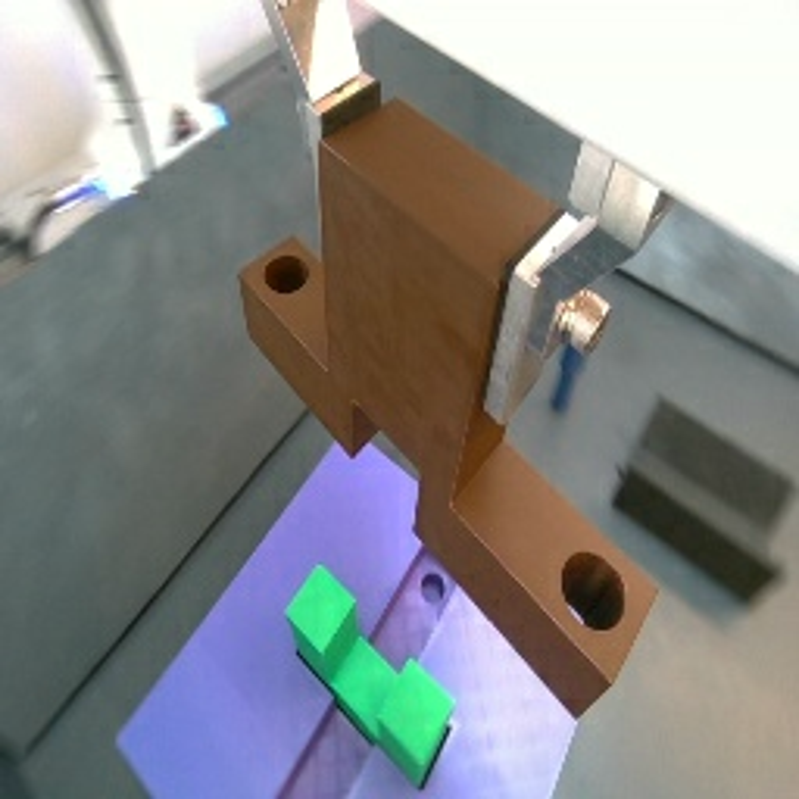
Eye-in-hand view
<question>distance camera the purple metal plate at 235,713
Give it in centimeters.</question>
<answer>31.2 cm.</answer>
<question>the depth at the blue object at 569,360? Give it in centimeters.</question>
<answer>44.8 cm.</answer>
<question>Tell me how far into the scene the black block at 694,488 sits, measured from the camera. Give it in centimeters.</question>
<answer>44.1 cm.</answer>
